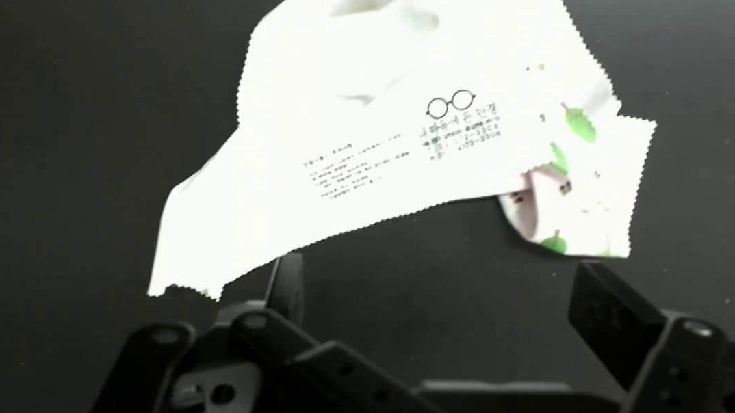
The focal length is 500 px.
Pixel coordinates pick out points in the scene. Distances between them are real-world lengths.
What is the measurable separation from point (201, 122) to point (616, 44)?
21.4cm

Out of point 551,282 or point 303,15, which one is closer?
point 303,15

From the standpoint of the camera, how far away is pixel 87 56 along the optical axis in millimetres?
258

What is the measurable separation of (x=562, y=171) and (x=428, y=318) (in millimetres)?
106

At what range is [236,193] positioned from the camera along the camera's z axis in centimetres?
26.9

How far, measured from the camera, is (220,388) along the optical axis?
11.1 centimetres

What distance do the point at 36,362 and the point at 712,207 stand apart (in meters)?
0.391

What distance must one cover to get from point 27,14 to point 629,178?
1.054 ft

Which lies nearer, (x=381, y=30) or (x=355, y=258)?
(x=381, y=30)

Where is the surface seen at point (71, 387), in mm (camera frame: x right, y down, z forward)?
(-179, 110, 294)

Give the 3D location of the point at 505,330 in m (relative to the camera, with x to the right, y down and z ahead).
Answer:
(0.078, 0.070, 0.285)

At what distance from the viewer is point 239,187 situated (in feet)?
0.881

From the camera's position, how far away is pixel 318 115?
10.11 inches

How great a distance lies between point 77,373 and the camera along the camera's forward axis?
292 millimetres

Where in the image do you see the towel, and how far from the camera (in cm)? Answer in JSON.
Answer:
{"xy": [370, 136], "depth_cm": 25.8}

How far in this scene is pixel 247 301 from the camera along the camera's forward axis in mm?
282

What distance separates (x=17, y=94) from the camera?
262 mm
